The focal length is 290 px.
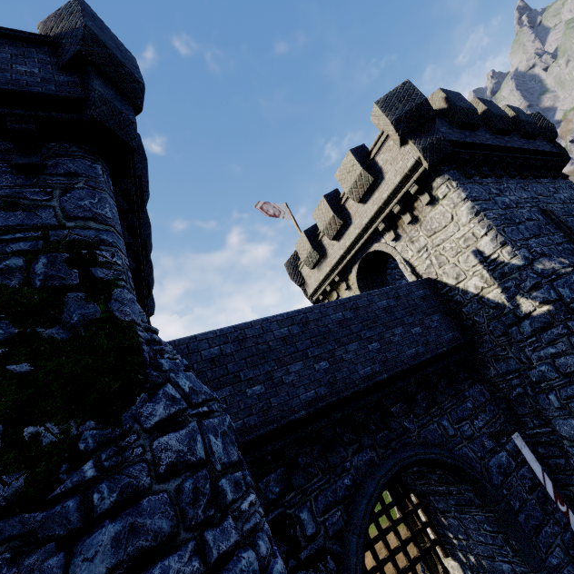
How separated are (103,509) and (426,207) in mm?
11630

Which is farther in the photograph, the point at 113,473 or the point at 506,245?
the point at 506,245

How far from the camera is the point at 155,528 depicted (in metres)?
2.75

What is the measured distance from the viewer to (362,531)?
6091mm

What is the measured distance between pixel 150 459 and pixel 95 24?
25.2 ft

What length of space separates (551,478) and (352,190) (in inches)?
461

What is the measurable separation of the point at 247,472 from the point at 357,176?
1131 centimetres

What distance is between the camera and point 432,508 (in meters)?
9.59

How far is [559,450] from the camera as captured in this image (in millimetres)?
8430

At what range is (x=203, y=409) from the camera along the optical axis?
12.2 feet

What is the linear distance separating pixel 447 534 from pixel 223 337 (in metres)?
9.72

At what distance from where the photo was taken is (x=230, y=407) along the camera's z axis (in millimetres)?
6262

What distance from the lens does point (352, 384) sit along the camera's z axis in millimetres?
7540

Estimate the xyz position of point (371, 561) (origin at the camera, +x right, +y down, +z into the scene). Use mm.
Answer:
(5207, 16820, 17762)

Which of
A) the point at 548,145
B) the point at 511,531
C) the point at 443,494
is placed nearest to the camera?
the point at 511,531

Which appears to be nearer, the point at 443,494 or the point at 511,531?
the point at 511,531

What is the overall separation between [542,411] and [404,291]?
5195mm

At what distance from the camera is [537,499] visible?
813 cm

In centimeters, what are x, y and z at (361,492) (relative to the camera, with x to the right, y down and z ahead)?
(168, 467, 659)

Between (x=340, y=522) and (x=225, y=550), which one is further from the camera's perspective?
(x=340, y=522)

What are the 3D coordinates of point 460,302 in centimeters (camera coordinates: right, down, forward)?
(609, 55, 1018)

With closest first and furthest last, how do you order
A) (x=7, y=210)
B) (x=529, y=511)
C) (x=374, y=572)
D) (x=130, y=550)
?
(x=130, y=550), (x=7, y=210), (x=529, y=511), (x=374, y=572)

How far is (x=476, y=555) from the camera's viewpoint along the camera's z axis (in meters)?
8.52
